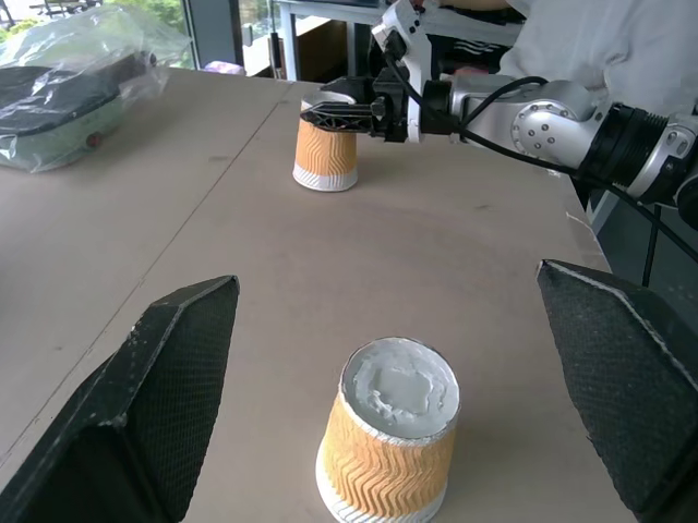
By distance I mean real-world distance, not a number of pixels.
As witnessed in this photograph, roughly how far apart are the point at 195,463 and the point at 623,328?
77mm

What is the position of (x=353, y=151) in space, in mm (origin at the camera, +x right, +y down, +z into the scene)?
(5, -114, 442)

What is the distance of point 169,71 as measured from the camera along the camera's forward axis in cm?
68.0

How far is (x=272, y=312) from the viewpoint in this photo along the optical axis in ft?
1.071

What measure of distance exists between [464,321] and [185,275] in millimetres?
225

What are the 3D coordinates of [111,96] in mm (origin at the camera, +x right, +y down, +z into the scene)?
(-280, -197, 502)

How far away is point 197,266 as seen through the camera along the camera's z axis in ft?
1.181

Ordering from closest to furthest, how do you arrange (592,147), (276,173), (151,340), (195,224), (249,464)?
(151,340)
(249,464)
(592,147)
(195,224)
(276,173)

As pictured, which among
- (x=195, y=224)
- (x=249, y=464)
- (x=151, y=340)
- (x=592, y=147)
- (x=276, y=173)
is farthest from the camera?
(x=276, y=173)

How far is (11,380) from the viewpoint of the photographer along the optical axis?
0.270m

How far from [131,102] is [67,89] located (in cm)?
8.1

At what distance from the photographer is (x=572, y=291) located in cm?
8.8

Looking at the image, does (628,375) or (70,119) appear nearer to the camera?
(628,375)

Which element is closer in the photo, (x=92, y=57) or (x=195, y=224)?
(x=195, y=224)

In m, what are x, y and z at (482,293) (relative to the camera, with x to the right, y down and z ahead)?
(0.109, 0.026, 0.352)

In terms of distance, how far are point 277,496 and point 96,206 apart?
33.7 centimetres

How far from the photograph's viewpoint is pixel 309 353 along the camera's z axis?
0.299 metres

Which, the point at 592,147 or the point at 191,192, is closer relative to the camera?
the point at 592,147

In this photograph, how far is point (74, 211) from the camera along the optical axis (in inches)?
16.11

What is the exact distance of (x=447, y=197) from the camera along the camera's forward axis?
45.6cm

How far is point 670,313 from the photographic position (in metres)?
0.068

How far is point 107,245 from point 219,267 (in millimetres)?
106
